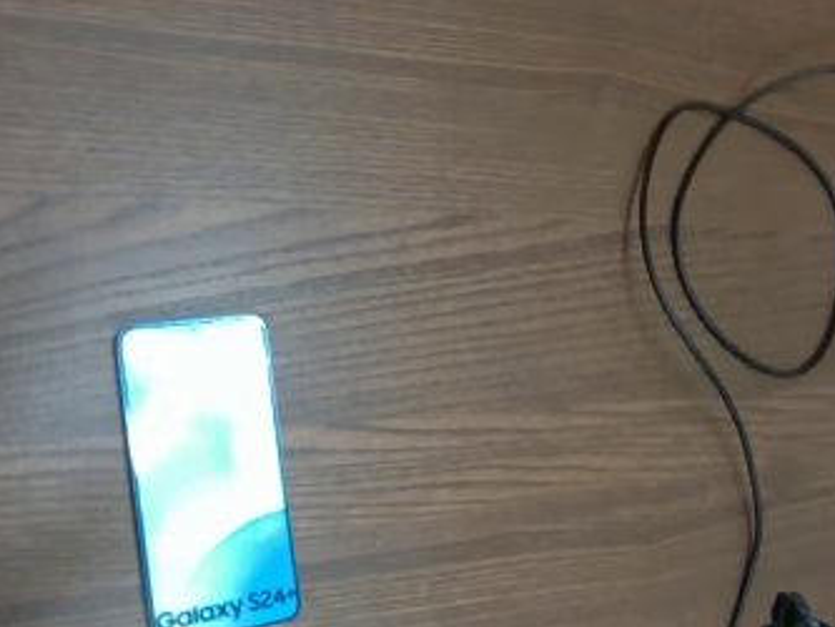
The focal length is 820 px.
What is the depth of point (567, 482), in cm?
50.4
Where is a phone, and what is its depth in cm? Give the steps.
Position in the image: (194, 362)
Opposite edges: (134, 489), (281, 470)
Apparent span = sqrt((281 - 134)^2 + (489 - 470)^2) = 148 px
Actual span ≈ 7.3 cm
Distance = focal length * actual span / apparent span = 820 * 7.3 / 148 = 40.4 cm
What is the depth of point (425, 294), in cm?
47.5
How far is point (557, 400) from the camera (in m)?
0.506
